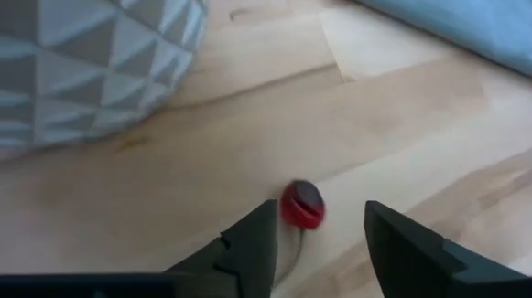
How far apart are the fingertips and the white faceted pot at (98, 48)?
83 millimetres.
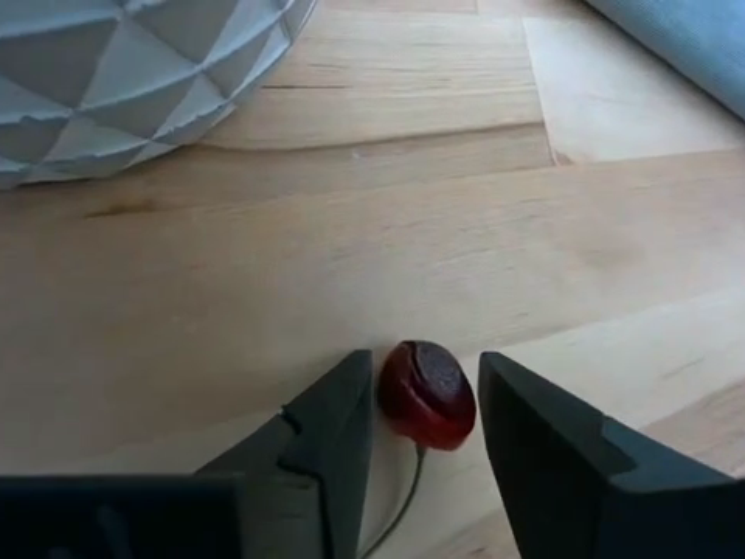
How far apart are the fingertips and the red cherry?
9 millimetres.
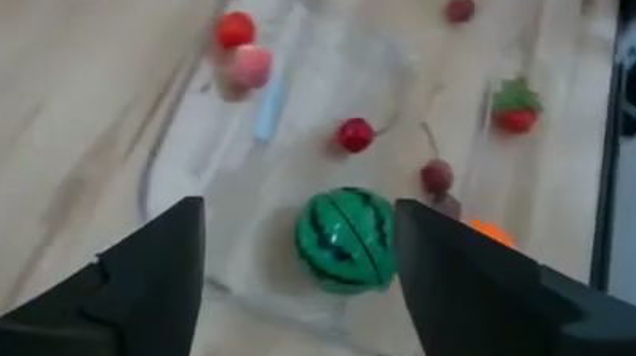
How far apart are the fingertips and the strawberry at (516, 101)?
357 millimetres.
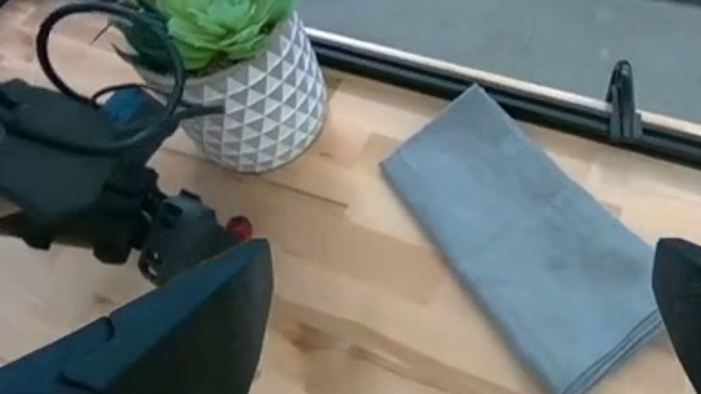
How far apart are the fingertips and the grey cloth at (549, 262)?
349 millimetres.
